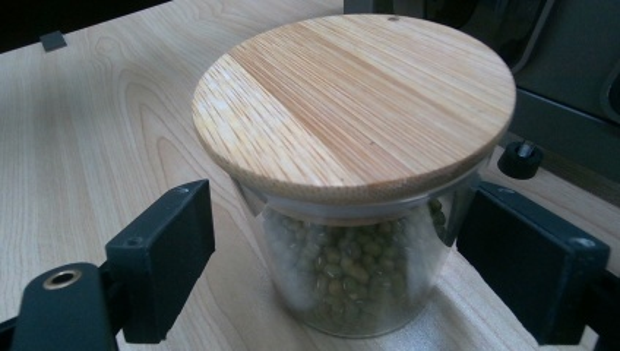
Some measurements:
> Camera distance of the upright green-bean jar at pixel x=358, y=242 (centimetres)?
Around 7.1 centimetres.
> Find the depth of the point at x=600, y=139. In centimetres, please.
Around 15.0 centimetres.
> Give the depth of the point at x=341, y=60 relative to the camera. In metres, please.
Around 0.099 metres.
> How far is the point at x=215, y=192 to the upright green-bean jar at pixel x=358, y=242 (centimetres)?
Around 12.1 centimetres.
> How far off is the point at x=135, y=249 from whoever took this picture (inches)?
Around 2.5 inches.
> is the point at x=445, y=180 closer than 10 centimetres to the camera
Yep.
